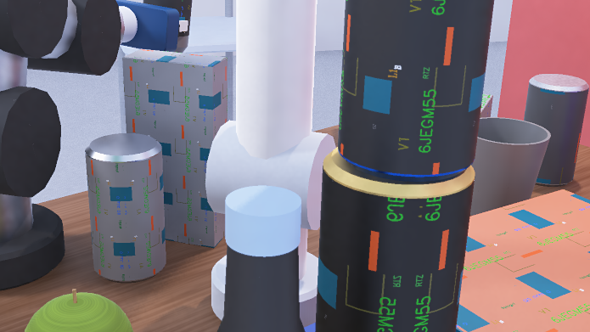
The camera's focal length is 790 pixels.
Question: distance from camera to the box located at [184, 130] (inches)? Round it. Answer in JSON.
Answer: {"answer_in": 29}

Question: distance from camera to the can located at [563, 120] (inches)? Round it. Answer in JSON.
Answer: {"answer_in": 36}

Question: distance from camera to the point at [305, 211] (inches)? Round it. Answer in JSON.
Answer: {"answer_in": 23}

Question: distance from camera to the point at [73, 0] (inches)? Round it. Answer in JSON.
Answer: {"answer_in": 32}

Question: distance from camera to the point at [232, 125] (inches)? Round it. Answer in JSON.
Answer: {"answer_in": 25}

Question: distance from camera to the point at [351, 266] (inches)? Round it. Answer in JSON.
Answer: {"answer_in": 15}

